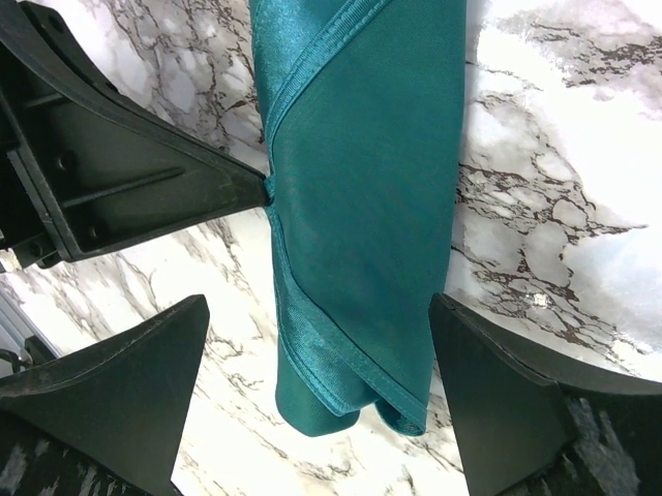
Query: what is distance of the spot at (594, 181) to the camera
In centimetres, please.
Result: 14.1 cm
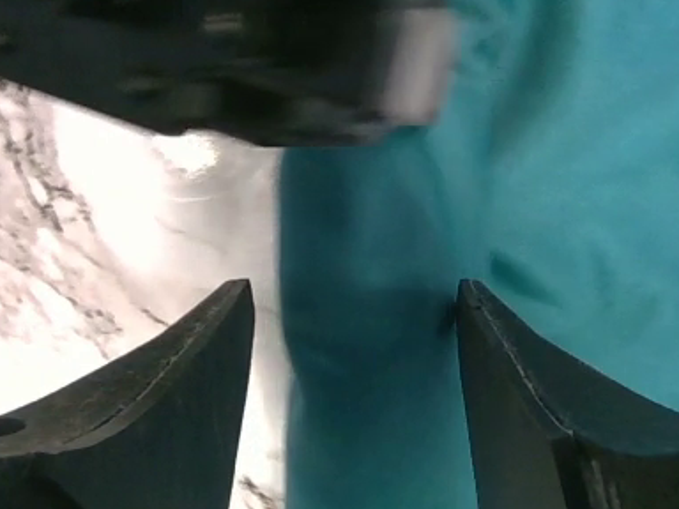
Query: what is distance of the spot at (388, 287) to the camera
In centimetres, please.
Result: 16.5 cm
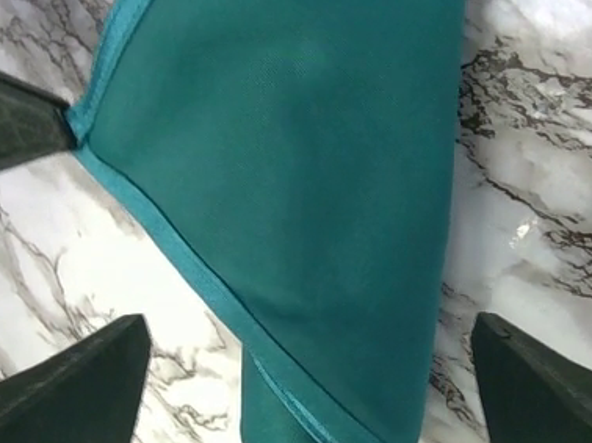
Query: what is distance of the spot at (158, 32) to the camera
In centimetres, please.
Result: 15.7 cm
